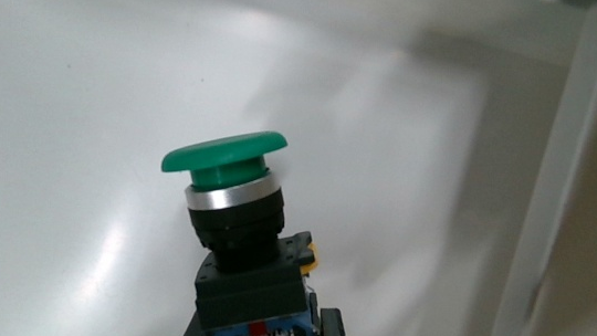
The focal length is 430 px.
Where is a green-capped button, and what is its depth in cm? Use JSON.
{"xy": [228, 161], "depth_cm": 12.3}
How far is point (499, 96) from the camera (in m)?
0.188
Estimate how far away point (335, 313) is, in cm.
15.2
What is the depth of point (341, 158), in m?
0.189
